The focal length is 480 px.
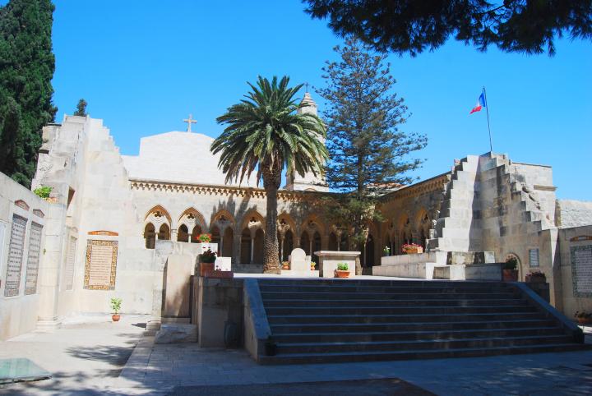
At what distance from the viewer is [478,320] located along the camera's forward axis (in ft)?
35.0

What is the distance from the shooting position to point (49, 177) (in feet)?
49.3

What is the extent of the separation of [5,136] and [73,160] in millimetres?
7037

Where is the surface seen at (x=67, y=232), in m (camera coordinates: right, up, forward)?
(-7.38, -1.10, 15.36)

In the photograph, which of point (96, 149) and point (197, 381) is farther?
point (96, 149)

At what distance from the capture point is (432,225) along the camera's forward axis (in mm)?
25828

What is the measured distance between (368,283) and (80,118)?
12.4m

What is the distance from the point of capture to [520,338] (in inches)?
396

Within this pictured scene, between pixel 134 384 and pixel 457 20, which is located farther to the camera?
pixel 457 20

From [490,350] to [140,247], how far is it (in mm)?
13376

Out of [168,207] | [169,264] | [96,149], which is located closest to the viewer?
[169,264]

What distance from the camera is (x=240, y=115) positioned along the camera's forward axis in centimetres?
2411

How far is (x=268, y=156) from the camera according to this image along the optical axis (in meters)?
23.8

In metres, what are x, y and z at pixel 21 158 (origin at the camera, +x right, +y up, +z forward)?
(-12.58, 1.79, 21.88)

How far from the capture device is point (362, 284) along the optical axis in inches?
460

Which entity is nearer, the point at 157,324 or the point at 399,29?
the point at 399,29

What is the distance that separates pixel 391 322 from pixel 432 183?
1726 cm

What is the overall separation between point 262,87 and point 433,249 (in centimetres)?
1164

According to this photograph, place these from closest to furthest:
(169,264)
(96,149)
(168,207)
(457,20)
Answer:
(457,20)
(169,264)
(96,149)
(168,207)

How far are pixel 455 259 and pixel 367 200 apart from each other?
11.4 metres

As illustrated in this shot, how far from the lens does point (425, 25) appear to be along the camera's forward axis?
785 centimetres

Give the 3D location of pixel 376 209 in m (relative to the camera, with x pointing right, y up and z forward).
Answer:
(5.32, -0.78, 31.30)

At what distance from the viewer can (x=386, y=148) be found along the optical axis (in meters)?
28.4
